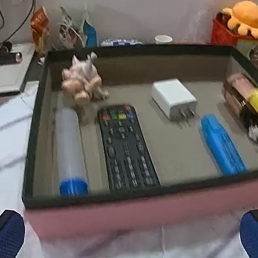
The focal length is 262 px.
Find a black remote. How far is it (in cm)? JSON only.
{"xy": [126, 148], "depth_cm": 25.5}
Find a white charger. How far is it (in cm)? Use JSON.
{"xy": [175, 99], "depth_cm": 30.4}
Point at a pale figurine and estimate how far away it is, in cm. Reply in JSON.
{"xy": [81, 78], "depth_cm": 29.6}
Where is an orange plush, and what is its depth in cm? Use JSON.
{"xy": [247, 17], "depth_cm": 94.0}
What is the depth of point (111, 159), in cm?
24.6
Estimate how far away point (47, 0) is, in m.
0.979
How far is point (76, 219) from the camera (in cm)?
18.7
